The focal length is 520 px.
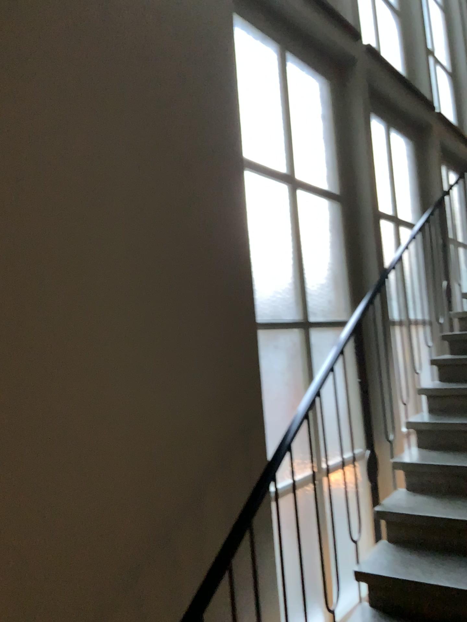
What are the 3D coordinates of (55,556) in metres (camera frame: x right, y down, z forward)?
(-0.49, 0.70, 1.45)

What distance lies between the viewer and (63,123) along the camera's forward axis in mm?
1629

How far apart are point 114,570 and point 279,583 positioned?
0.57m

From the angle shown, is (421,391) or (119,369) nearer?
(119,369)

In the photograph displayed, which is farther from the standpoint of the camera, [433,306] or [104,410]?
[433,306]

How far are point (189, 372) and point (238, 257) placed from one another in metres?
0.59

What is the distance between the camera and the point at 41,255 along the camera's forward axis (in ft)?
4.97

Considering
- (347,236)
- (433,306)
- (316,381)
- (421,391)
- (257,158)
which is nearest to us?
(316,381)

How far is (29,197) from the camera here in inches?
59.2

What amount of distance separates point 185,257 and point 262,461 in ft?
3.08

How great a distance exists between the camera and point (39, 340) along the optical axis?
1.48m

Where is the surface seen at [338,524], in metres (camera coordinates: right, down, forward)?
(0.64, 1.34, 3.17)

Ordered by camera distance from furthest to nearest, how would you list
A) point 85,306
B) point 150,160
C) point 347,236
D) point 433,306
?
point 433,306
point 347,236
point 150,160
point 85,306

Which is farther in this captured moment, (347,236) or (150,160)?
(347,236)

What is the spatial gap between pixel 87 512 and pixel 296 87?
287 cm

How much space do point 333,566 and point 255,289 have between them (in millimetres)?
1716

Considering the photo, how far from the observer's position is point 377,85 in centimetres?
419

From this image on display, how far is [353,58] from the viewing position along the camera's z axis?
12.4ft

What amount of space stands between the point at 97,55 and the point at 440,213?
330 centimetres

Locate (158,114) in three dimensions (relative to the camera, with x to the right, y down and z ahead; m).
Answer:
(-0.28, -0.72, 1.97)

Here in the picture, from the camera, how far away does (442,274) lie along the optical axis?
410 cm

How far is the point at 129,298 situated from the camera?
1763 millimetres

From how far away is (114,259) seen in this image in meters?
1.73
